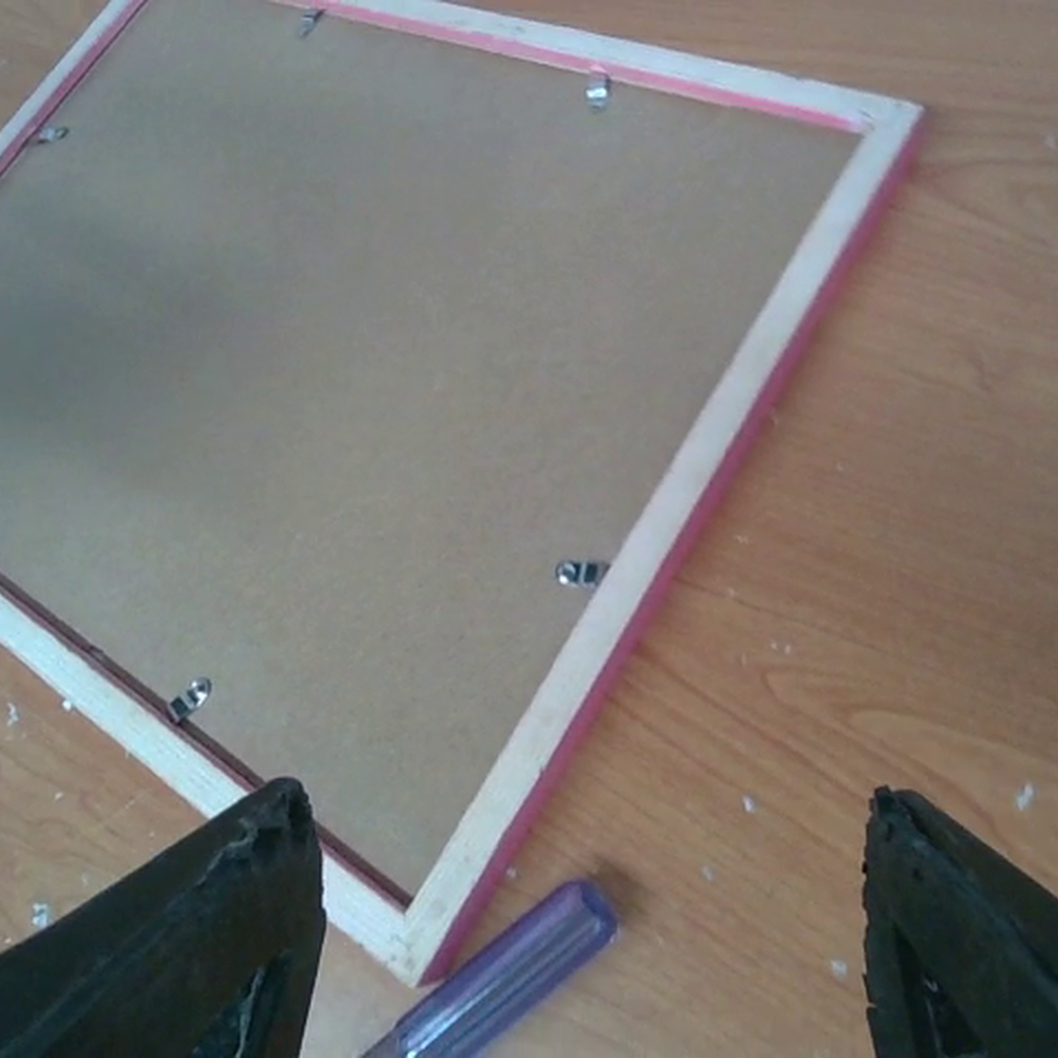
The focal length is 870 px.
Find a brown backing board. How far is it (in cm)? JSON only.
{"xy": [347, 331], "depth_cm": 35.0}
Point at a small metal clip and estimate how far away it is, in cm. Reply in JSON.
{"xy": [199, 693], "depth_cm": 31.0}
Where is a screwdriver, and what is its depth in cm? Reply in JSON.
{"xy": [503, 981], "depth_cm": 23.7}
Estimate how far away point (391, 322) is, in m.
0.346
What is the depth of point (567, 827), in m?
0.264
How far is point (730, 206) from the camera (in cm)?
32.7
